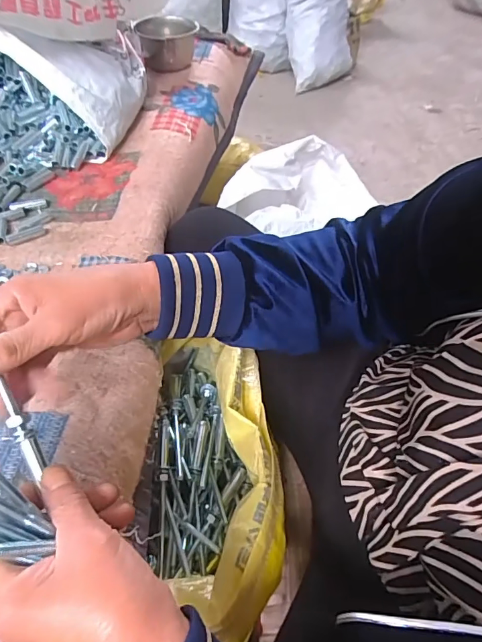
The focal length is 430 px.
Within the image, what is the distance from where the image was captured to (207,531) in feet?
1.341

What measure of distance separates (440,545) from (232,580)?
0.139m

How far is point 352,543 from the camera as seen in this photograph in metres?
0.340

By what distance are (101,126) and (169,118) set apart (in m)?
0.139

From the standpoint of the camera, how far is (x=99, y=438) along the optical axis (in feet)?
1.094

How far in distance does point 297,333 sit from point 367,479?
122 millimetres

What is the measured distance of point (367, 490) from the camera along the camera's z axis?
330 millimetres

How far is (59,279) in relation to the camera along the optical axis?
0.905ft

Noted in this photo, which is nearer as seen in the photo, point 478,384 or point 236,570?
point 478,384

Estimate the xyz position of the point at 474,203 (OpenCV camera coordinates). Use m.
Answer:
(0.137, -0.069, 0.261)

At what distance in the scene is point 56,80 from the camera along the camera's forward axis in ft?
1.836

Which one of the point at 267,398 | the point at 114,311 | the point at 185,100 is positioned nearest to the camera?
the point at 114,311

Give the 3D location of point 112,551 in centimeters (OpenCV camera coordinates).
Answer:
(-6.4, 11.5, 20.9)

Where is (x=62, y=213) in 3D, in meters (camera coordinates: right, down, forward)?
(-0.223, -0.133, 0.529)

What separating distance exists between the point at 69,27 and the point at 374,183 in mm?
1227

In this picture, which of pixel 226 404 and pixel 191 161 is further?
pixel 191 161

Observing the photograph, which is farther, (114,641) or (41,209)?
(41,209)

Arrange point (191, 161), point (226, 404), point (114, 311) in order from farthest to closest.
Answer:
point (191, 161)
point (226, 404)
point (114, 311)

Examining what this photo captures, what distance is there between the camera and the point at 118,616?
0.627 feet

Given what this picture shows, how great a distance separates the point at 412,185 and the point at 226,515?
1.411 metres

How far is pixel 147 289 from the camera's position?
11.44 inches

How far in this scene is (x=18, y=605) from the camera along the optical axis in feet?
0.647

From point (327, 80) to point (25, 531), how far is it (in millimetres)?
2433
